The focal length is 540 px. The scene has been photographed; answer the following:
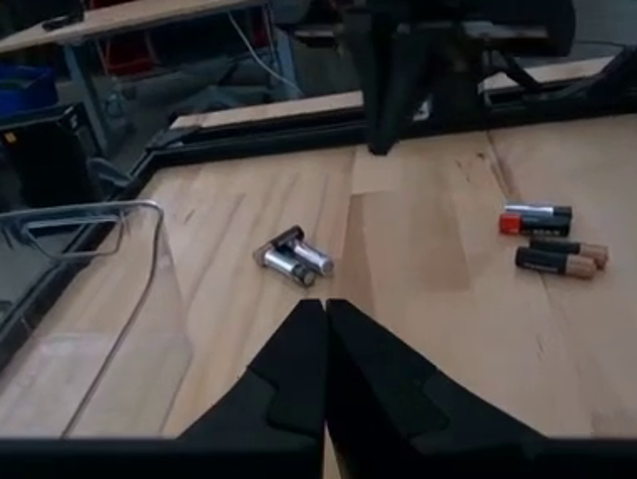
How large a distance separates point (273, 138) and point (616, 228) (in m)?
0.371

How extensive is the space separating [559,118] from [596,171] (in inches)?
4.74

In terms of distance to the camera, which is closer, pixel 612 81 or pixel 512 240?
pixel 512 240

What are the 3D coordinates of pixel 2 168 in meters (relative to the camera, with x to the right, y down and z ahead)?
(-1.402, -0.315, 2.272)

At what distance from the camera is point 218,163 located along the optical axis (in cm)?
64.9

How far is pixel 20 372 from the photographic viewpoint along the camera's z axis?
1.264ft

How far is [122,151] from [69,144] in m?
0.858

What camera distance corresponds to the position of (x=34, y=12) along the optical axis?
3.424 metres

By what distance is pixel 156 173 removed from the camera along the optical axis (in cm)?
65.5

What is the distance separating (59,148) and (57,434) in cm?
216.8

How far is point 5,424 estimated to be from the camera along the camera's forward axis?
0.344 metres

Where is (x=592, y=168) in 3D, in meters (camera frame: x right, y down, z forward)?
(0.243, -0.064, 0.503)

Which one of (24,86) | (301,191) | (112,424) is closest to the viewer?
(112,424)

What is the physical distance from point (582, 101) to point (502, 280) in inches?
11.69

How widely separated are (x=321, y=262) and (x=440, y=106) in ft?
0.911

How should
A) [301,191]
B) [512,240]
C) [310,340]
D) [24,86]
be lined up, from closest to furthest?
[310,340]
[512,240]
[301,191]
[24,86]

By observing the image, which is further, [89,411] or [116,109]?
[116,109]

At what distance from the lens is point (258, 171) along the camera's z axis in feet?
2.007

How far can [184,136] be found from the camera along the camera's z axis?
703 millimetres

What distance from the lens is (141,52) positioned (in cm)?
324.6

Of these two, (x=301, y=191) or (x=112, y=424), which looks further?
(x=301, y=191)

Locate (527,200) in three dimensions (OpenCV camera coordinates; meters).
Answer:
(0.176, -0.034, 0.477)

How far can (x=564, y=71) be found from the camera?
705 millimetres
